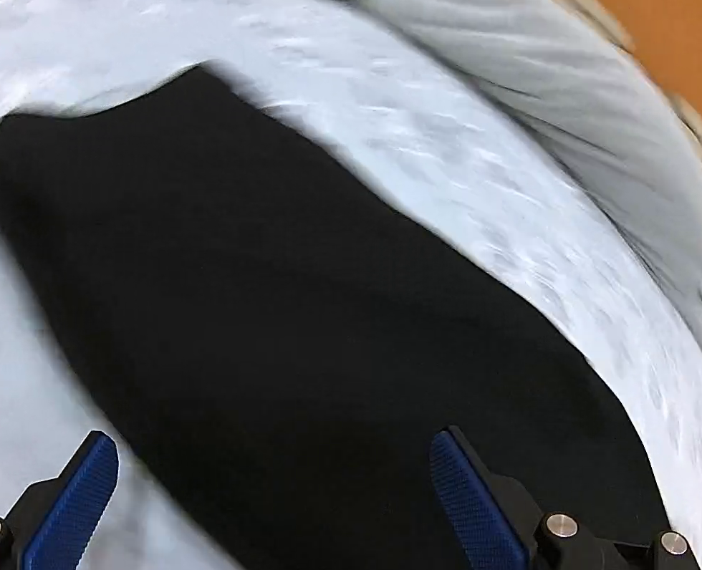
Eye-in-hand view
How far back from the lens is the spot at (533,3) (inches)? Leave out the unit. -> 25.5
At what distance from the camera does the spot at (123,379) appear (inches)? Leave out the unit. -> 5.2
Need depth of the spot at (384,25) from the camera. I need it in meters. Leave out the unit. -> 0.700
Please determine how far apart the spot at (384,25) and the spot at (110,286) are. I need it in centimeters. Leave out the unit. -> 74.0
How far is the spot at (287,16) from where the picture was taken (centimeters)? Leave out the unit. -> 47.7
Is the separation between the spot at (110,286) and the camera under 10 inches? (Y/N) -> Y
